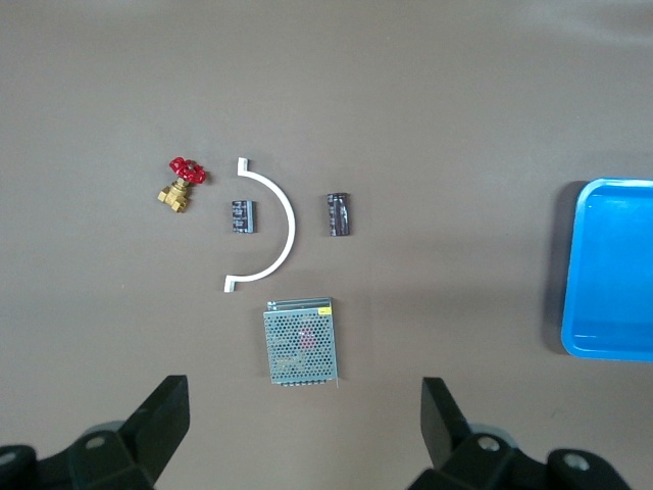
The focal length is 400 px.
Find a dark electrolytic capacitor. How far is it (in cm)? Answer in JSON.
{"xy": [339, 213], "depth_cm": 57.3}
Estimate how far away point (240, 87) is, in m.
0.575
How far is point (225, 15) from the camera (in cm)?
56.4
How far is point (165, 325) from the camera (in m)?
0.616
